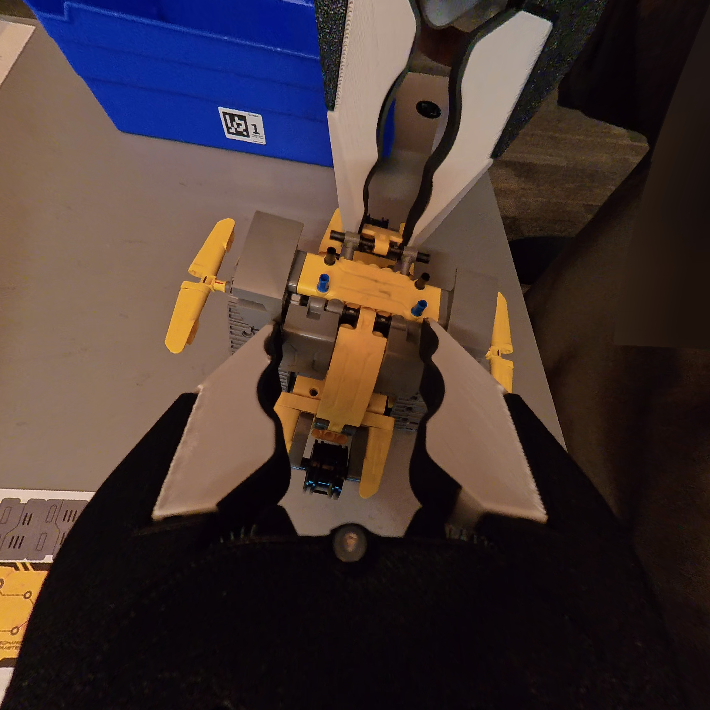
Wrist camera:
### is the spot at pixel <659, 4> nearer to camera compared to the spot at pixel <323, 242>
Nope

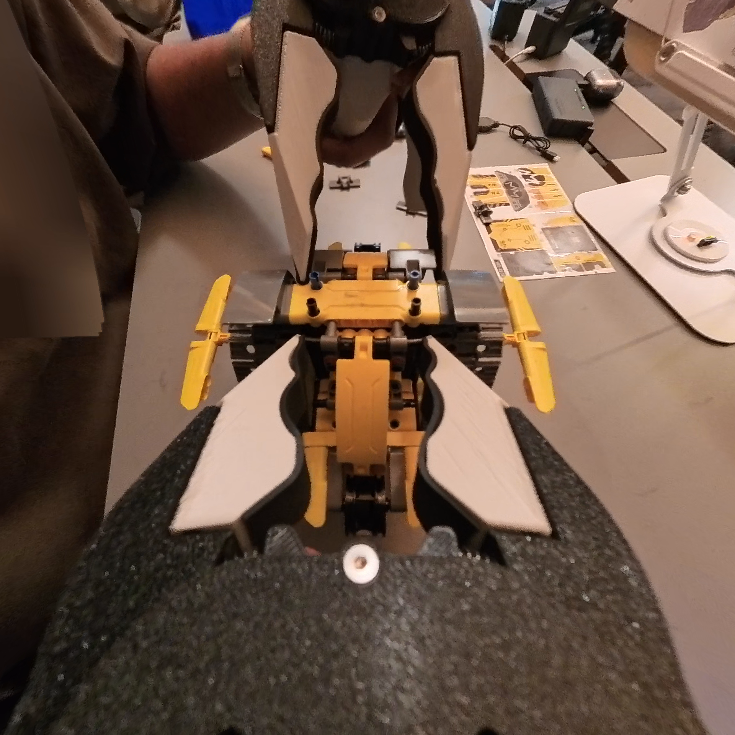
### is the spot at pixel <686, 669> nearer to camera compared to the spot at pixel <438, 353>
Nope

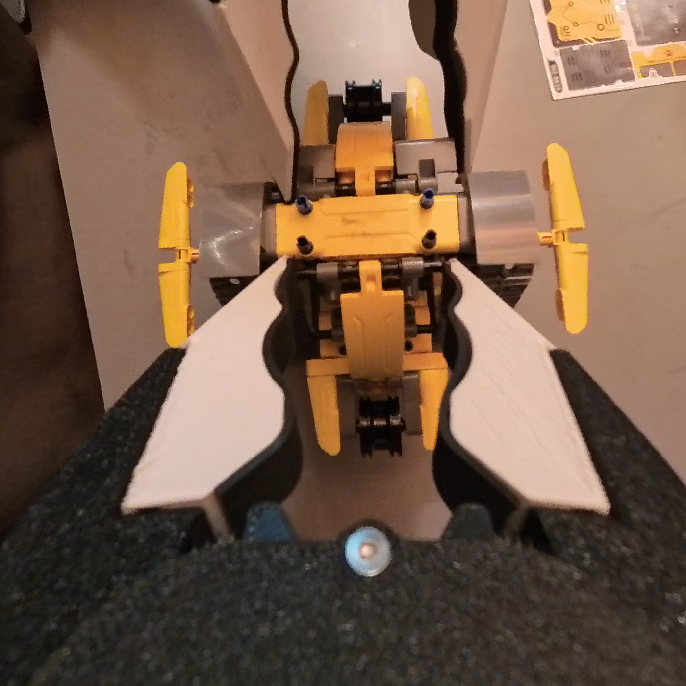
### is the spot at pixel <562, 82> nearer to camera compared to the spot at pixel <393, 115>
Nope

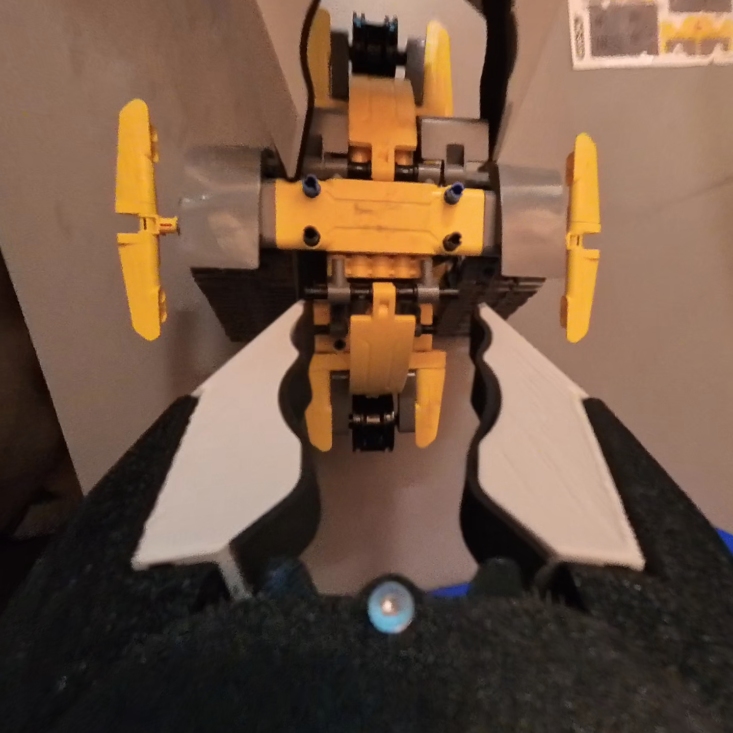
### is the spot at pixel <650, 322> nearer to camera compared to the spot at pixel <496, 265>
Nope

